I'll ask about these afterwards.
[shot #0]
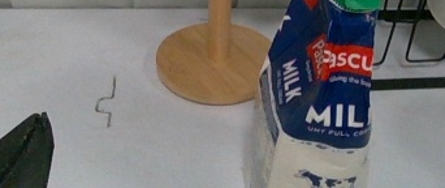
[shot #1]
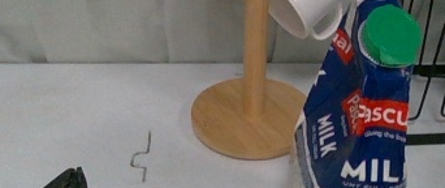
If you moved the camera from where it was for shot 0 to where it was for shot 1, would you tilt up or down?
up

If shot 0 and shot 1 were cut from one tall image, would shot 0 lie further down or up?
down

